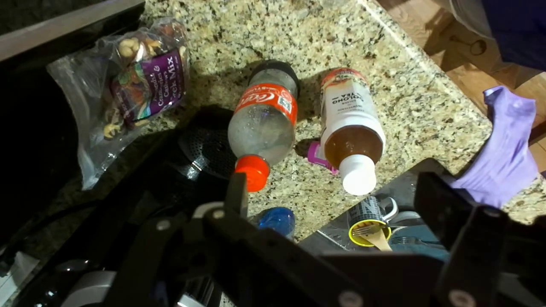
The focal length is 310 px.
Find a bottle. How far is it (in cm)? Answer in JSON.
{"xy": [265, 123], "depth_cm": 30.8}
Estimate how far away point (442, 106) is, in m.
0.449
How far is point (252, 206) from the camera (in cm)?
60.8
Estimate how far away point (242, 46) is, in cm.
42.8
